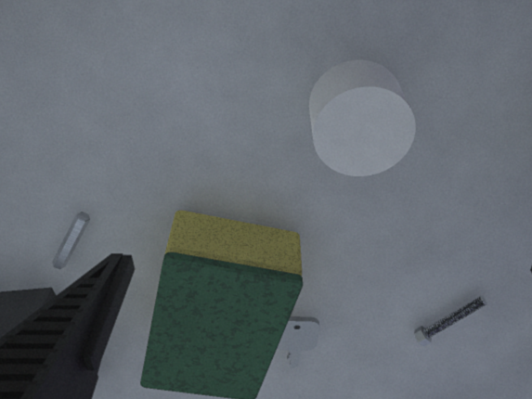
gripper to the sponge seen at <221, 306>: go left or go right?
Left.

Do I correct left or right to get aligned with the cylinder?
Right.

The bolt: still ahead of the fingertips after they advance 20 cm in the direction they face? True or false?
False.

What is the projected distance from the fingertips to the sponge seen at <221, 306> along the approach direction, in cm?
6.6 cm.

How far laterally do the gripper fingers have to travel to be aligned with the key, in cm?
Left: 0.7 cm.

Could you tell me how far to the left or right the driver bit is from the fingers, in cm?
Left: 11.8 cm.

